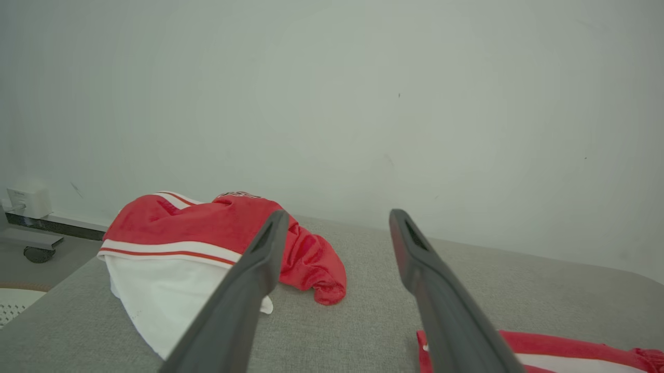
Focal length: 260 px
Depth of the point at <534, 13> from the viewer?
A) 53.7 centimeters B) 35.0 centimeters
Answer: A
What depth does the camera see the folded garment seen at <570, 352> at?
A) 42.1 centimeters B) 11.2 centimeters C) 81.7 centimeters D) 21.7 centimeters
Answer: D
Tell me the distance between the camera and the point at <174, 257>.
A) 22.5 centimeters B) 6.5 centimeters C) 12.1 centimeters
Answer: A
